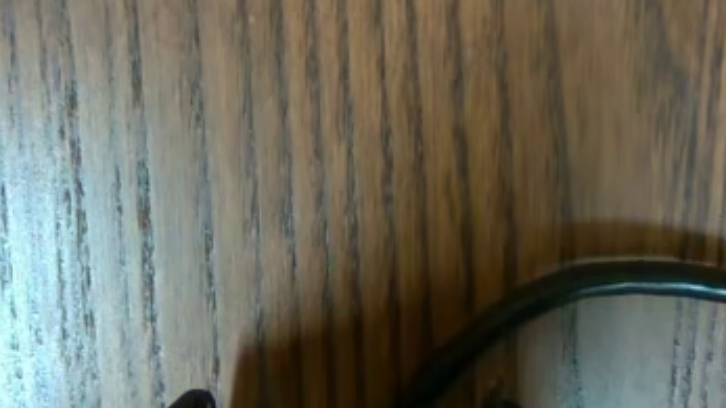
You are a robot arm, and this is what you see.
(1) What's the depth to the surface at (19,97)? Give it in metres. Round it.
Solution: 0.10 metres.
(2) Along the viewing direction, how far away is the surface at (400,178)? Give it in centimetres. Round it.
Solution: 10 centimetres.
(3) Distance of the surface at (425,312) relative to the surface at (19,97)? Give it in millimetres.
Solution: 67 millimetres.
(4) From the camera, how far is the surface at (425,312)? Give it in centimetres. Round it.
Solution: 10 centimetres.
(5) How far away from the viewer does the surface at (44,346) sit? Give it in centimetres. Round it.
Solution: 10 centimetres.
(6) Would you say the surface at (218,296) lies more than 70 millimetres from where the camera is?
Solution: Yes.
